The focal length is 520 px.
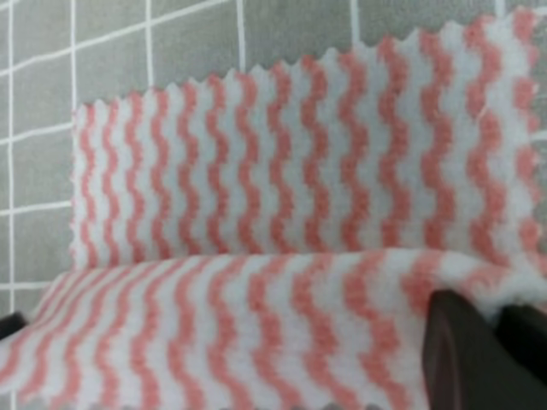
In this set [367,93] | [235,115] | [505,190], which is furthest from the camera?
[235,115]

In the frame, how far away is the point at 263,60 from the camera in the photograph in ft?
0.664

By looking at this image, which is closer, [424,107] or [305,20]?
[424,107]

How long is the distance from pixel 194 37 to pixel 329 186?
0.295 feet

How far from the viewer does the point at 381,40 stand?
0.181 meters

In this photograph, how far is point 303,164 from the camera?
0.624ft

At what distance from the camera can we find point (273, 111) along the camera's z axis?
0.198 metres

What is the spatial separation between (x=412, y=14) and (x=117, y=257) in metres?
0.151

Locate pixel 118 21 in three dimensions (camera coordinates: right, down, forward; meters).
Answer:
(-0.067, -0.091, 0.240)

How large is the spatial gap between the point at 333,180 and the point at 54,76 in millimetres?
157

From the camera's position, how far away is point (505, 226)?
159 millimetres

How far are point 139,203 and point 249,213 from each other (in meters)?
0.054

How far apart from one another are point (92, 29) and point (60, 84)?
31mm

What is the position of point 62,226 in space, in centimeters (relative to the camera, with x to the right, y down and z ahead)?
(-9.5, 0.3, 24.8)

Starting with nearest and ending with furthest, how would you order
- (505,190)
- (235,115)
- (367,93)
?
(505,190), (367,93), (235,115)

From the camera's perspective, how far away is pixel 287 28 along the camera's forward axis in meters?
0.199

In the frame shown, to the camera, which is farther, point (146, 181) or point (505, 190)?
point (146, 181)

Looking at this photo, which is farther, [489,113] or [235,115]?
[235,115]

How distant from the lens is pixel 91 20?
0.248 m

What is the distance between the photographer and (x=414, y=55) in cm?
17.5

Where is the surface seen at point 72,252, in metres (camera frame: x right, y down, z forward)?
(-0.089, 0.015, 0.243)

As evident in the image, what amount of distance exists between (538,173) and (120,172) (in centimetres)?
16.3

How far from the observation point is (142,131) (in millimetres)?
227
